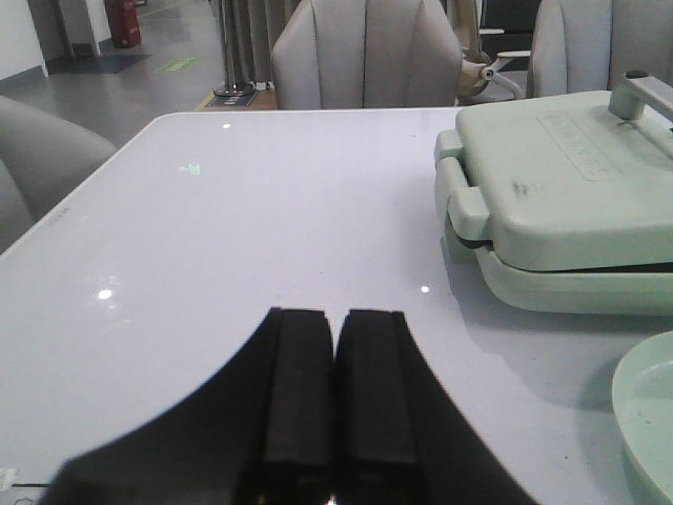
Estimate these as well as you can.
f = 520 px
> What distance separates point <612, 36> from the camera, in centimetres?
112 cm
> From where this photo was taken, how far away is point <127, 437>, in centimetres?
7 cm
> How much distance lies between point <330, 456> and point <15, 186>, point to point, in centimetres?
72 cm
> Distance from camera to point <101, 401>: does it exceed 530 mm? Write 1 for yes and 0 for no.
0
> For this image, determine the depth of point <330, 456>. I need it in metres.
0.07 m
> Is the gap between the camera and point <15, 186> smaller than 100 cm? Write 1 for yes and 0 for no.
1
